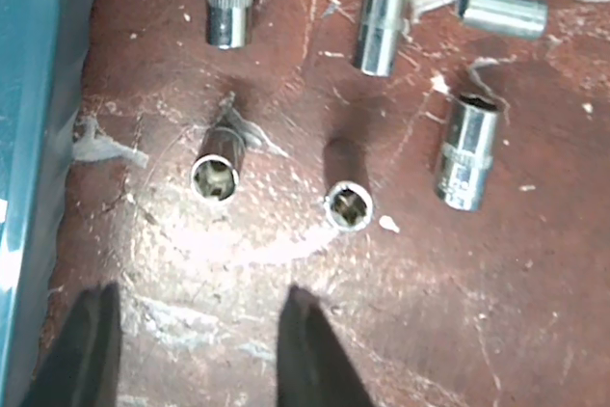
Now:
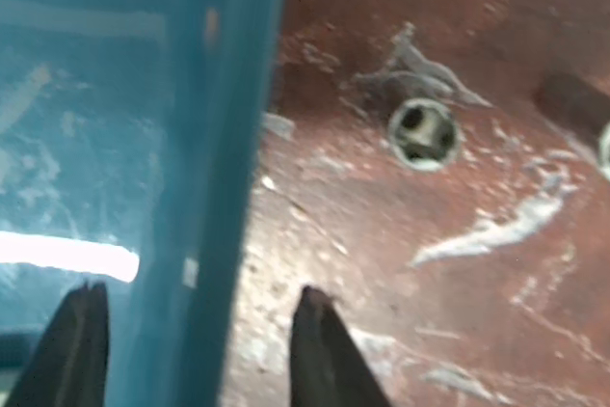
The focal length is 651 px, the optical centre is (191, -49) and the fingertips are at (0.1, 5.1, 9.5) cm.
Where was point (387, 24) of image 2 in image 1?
[217, 92]
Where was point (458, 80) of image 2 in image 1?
[266, 136]
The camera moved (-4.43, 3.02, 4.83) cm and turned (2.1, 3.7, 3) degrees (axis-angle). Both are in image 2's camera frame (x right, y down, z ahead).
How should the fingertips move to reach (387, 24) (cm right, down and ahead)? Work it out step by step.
In image 1: (217, 92)
Lens distortion: small
Corrected for the turn = (217, 92) rotated by (-2.1, -3.7, -3) degrees = (183, 117)
Parallax in x = 183 - 387 = -204 px
Pixels from centre = 183 - 191 = -8 px
Depth = (focal length · move right - pixels from centre · move ahead) / parallax = (651 · (-4.43) - (-8) · 4.83) / (-204) = (-2883.93 - (-38.64)) / (-204) = -2845.29 / (-204) = 13.9 cm
Right of the camera = (x - centre x) · depth / focal length = (387 - 191) · 13.9 / 651 = 4.2 cm
Down from the camera = (y - centre y) · depth / focal length = (24 - (-49)) · 13.9 / 651 = 1.6 cm
Offset = (right, down, depth) - fingertips = (4.2, 1.6, 13.9) - (0.1, 5.1, 9.5) = (4.1, -3.5, 4.4) cm
Is that point where the fingertips would close? no
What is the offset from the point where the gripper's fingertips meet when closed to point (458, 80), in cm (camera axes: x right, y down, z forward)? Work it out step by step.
In image 1: (266, 136)
Lens distortion: small
Corrected for the turn = (266, 136) rotated by (-2.1, -3.7, -3) degrees = (234, 158)
Parallax in x = 234 - 458 = -224 px
Pixels from centre = 234 - 191 = 43 px
Depth = (focal length · move right - pixels from centre · move ahead) / parallax = (651 · (-4.43) - 43 · 4.83) / (-224) = (-2883.93 - 207.69) / (-224) = -3091.62 / (-224) = 13.8 cm
Right of the camera = (x - centre x) · depth / focal length = (458 - 191) · 13.8 / 651 = 5.7 cm
Down from the camera = (y - centre y) · depth / focal length = (80 - (-49)) · 13.8 / 651 = 2.7 cm
Offset = (right, down, depth) - fingertips = (5.7, 2.7, 13.8) - (0.1, 5.1, 9.5) = (5.6, -2.4, 4.3) cm
Is that point where the fingertips would close? no
